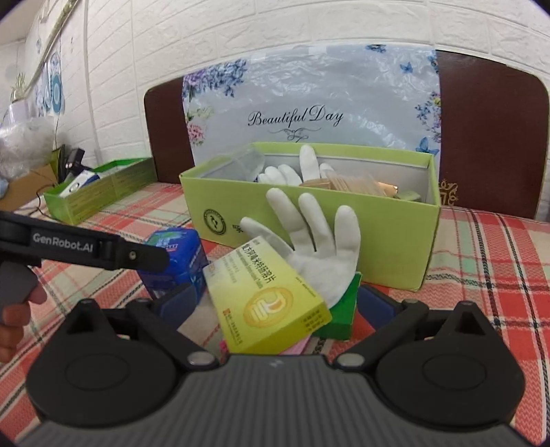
Next, the distance between the white glove located at (309, 244) and pixel (325, 249). 1.8 centimeters
Distance of the green tray located at (100, 187) from the lens? 47.1 centimeters
please estimate depth for pixel (61, 185) 53.1 centimeters
What's the distance from my viewpoint to the light-green open box located at (388, 240)? 18.6 centimeters
For this image, is the white glove located at (309, 244) less than 40 centimeters away from the camera? Write 1 for yes and 0 for no. 1
